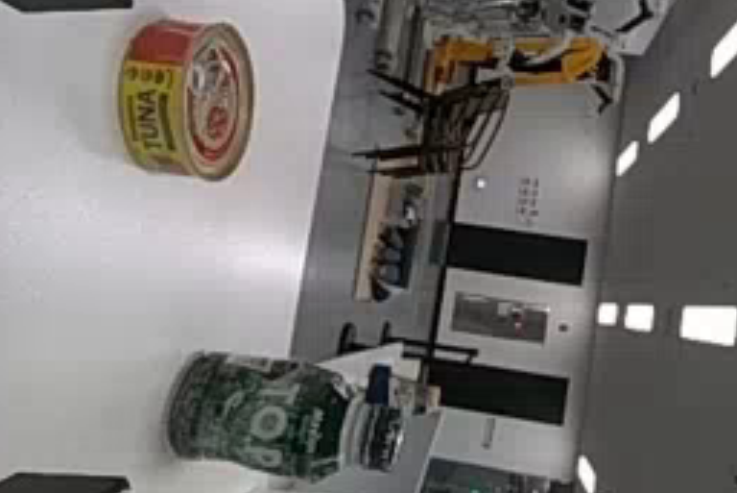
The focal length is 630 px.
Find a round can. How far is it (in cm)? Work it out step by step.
Position in the image: (185, 87)
Endpoints: (182, 175), (191, 23)
Size in pixels = √((191 − 182)² + (175 − 23)²) = 152 px
Real size ≈ 6.9 cm
Depth = focal length × real size ÷ size in pixels = 630 × 6.9 ÷ 152 = 28.6 cm
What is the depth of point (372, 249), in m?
4.920
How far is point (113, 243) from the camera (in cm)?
28.7
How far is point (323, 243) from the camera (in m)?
3.825
